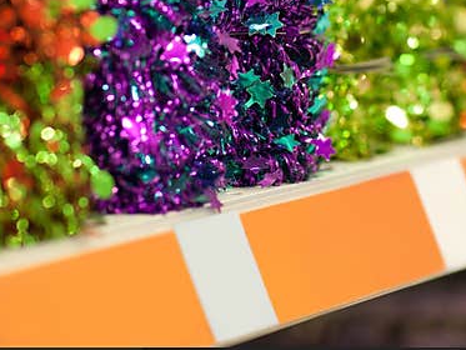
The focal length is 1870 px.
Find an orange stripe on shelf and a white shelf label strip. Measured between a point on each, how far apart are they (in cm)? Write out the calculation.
Orange stripe on shelf: at (95, 300), depth: about 59.2 cm
White shelf label strip: at (226, 276), depth: about 63.3 cm
Gap across the image: about 4.0 cm
Depth gap = 63.3 - 59.2 = 4.1 cm
Straight-line distance = sqrt(gap across the image^2 + depth gap^2) = sqrt(4.0^2 + 4.1^2) = 5.7 cm
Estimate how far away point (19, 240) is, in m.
0.602
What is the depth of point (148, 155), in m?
0.650
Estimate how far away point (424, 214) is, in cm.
73.3
